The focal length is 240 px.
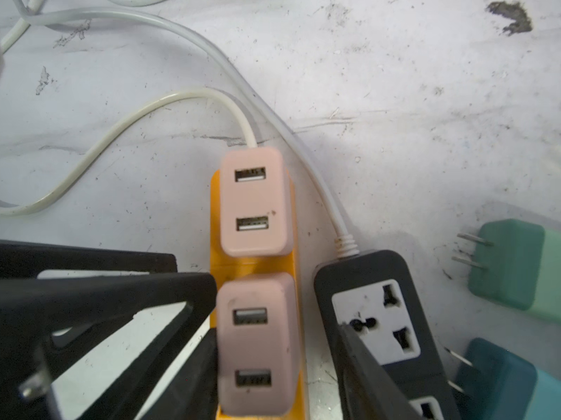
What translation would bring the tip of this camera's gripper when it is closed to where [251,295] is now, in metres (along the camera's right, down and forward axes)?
(-0.008, -0.019, -0.011)

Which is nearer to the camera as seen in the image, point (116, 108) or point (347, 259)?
point (347, 259)

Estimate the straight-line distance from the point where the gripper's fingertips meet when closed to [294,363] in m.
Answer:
0.013

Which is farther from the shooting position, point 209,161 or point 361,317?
point 209,161

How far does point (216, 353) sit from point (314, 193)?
10.9 cm

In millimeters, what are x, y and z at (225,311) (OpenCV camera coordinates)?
(-20, 34, 85)

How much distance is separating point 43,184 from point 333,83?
0.837ft

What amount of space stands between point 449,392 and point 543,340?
73 mm

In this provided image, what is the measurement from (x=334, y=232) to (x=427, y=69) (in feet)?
0.424

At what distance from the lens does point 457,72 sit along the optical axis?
16.6 centimetres

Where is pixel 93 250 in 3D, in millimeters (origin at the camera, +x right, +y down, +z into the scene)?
(-94, 19, 118)

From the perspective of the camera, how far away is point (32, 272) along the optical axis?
0.336 ft

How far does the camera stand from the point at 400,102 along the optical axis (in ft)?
0.550

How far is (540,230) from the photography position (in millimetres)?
119

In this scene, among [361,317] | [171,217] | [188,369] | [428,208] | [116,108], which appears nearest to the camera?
[188,369]

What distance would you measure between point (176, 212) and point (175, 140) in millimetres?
55

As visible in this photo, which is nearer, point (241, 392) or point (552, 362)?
point (241, 392)

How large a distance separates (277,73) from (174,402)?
0.639 ft

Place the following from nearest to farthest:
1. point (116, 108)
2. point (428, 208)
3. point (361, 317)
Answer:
point (361, 317) → point (428, 208) → point (116, 108)

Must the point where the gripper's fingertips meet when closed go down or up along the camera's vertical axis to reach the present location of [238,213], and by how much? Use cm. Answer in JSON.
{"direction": "up", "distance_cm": 4.7}

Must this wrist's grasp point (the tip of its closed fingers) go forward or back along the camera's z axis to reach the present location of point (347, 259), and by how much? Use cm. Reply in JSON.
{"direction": "forward", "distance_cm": 3.0}

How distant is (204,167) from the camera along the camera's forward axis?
7.11 inches

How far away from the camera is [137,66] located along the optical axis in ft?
0.680

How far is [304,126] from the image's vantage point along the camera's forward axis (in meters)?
0.175

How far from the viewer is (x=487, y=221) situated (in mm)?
148

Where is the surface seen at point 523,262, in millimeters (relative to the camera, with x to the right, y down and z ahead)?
(118, 24, 118)

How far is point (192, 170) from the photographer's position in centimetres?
18.2
